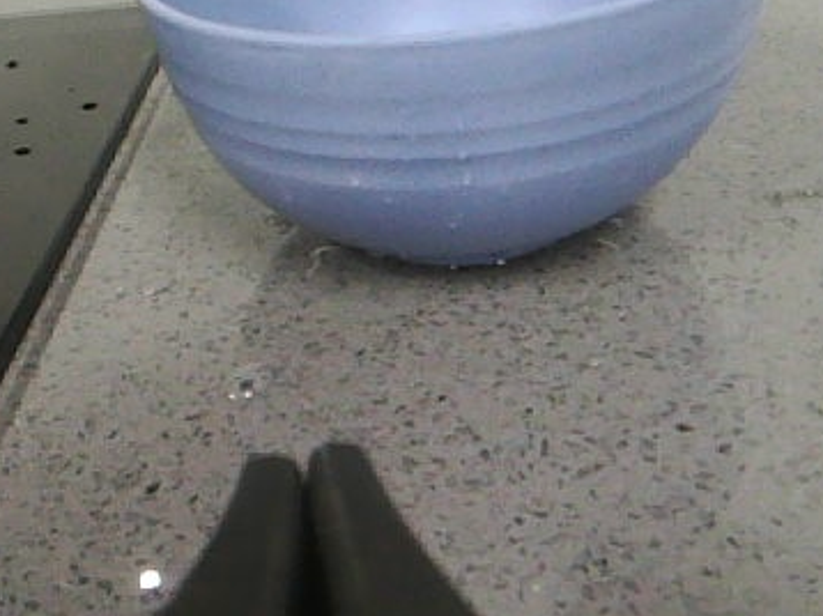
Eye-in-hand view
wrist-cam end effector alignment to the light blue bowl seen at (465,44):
2.9 cm right and 3.0 cm up
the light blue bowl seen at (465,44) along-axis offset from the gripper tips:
10.3 cm
